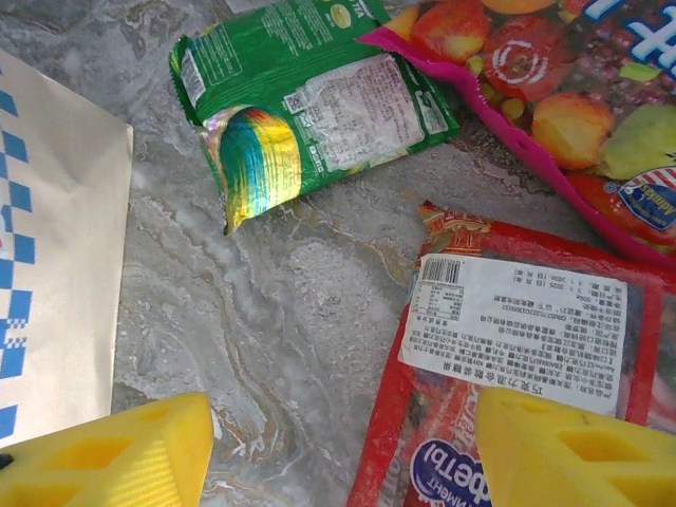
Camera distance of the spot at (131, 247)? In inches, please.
11.1
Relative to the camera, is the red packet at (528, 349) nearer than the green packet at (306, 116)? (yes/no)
Yes.
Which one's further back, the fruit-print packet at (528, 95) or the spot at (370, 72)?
spot at (370, 72)
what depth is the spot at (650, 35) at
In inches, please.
7.6
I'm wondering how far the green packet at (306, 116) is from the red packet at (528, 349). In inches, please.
6.7
